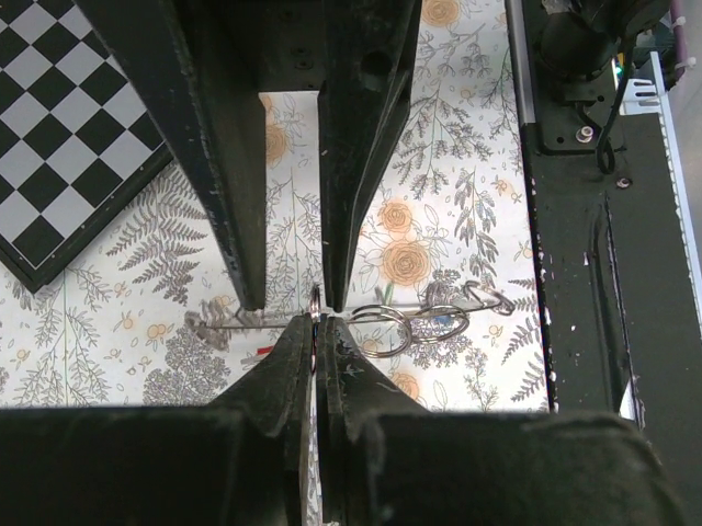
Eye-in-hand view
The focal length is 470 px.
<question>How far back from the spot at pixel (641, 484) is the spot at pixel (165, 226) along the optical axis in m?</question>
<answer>0.387</answer>
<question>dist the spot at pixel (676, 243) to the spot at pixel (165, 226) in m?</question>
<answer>0.441</answer>
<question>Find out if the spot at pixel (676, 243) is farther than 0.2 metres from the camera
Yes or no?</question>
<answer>Yes</answer>
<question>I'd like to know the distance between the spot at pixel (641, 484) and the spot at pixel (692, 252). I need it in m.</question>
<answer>0.459</answer>
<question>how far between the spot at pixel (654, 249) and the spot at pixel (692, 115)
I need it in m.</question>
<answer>0.135</answer>
